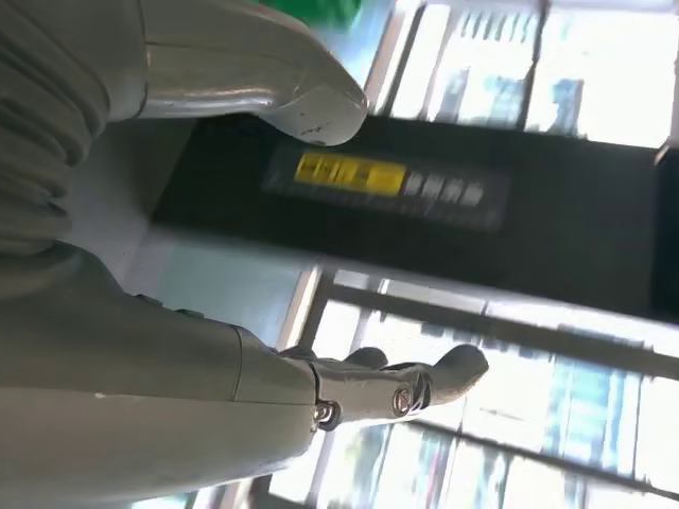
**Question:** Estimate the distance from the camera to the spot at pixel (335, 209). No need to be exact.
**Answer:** 13 inches

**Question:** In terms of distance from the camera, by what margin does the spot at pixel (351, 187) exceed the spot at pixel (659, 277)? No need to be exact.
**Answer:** 3 inches

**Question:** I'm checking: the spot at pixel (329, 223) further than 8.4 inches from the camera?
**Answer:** yep

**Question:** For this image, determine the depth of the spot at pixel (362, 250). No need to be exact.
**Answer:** 12 inches

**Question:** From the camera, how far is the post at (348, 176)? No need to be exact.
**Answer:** 13 inches

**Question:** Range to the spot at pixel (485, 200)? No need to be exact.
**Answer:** 12 inches

